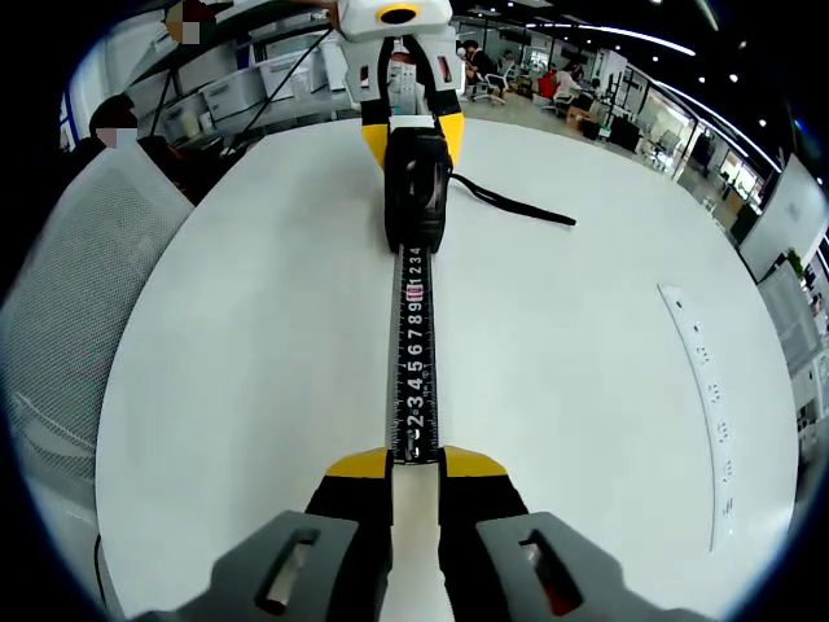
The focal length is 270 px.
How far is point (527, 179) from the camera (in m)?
0.297
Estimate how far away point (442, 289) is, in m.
0.192
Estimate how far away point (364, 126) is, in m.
0.178
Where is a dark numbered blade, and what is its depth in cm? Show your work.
Pixel: (416, 382)
Edge pixels: (398, 355), (434, 355)
Size in the image = 434 - 398 = 36 px
Physical size ≈ 2.0 cm
Depth = focal length × physical size / size in the image = 270 × 2.0 / 36 = 15.0 cm
